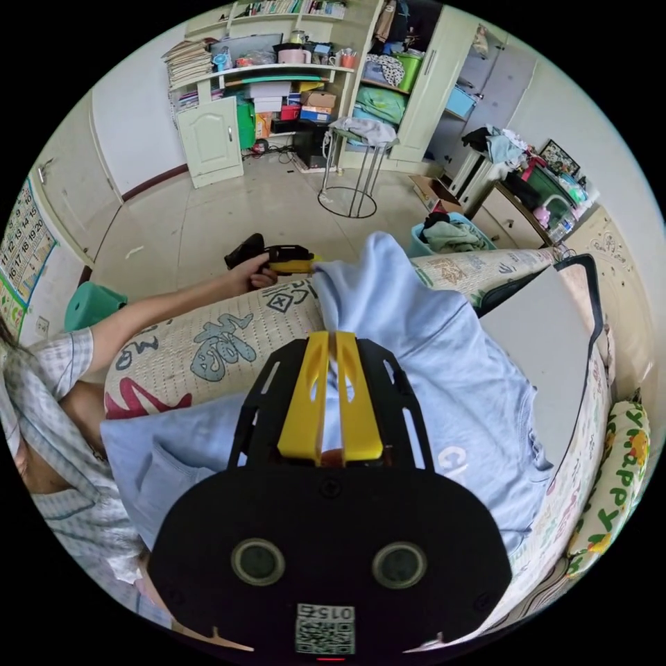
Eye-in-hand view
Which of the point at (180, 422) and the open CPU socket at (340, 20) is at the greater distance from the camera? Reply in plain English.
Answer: There isn't an open CPU socket in this view.
